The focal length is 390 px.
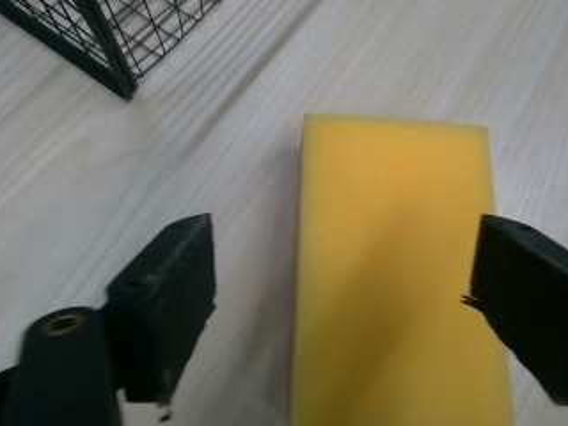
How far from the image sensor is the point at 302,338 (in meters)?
0.118

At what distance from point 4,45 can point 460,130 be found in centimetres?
19.2

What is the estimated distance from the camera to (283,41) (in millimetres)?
180

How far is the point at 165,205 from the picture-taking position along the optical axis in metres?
0.158

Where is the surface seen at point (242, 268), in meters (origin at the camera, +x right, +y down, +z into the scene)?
(-0.016, 0.022, 0.153)

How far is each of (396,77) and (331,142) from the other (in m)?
0.071

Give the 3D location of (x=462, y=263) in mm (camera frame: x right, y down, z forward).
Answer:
(60, 17, 126)

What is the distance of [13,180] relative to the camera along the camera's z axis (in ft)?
0.518

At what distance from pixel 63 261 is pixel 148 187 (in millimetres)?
42

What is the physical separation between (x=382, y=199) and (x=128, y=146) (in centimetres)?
10.6

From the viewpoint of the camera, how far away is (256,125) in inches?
6.66

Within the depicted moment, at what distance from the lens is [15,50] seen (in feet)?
0.565

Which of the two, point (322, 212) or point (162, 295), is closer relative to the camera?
point (162, 295)

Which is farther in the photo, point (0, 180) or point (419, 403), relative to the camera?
point (0, 180)

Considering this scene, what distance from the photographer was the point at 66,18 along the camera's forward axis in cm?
17.0

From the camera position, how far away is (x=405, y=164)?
0.133 m

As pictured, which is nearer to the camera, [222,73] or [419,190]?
[419,190]
